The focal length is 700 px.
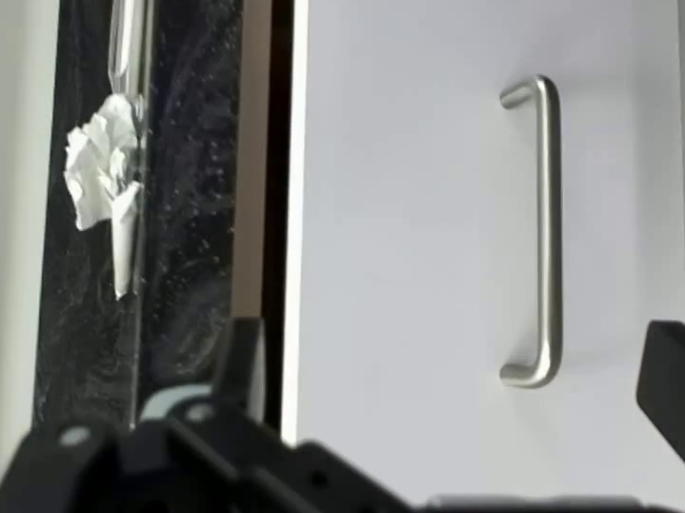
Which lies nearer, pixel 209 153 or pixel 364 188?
pixel 364 188

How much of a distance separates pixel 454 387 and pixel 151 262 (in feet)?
0.435

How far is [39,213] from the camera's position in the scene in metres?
0.846

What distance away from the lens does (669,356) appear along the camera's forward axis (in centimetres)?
14.8

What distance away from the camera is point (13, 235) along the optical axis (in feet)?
2.734

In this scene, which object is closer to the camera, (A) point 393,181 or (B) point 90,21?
(A) point 393,181

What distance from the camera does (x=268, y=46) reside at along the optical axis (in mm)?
305

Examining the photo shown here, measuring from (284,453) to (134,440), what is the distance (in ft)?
0.105

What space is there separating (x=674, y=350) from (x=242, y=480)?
3.87 inches

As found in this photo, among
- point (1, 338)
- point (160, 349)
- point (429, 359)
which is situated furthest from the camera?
point (1, 338)

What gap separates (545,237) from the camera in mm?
233

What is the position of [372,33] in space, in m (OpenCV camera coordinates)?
(0.011, -0.082, 0.258)

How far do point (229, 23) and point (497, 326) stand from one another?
177 mm

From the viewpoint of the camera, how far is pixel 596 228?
27.4 centimetres

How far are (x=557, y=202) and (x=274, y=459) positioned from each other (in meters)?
0.167

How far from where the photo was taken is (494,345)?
0.257 metres

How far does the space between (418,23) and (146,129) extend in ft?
0.397

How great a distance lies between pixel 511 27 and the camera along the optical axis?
0.907 feet

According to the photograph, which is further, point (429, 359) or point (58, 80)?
point (58, 80)

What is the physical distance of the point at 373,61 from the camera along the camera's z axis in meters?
0.257

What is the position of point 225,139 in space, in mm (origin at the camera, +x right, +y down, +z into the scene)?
(-51, -51, 302)

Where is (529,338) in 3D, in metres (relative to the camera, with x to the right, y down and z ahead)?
(0.069, 0.030, 0.261)

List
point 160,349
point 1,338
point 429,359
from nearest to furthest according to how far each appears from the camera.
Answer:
point 429,359
point 160,349
point 1,338
